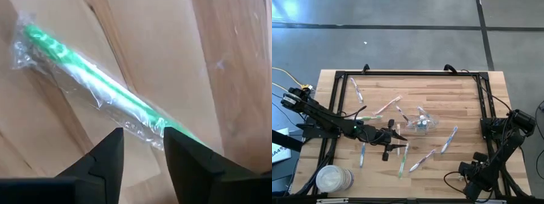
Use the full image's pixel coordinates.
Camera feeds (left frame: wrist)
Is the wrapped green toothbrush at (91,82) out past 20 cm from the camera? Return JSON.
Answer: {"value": false}
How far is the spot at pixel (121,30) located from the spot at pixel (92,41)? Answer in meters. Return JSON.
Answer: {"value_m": 0.018}
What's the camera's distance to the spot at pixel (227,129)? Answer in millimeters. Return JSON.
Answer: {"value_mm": 161}
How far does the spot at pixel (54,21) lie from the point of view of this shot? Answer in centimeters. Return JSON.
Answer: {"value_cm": 10.4}
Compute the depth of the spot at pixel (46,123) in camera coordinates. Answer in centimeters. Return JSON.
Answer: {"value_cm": 12.6}
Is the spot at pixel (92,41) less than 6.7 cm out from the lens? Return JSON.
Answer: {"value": false}
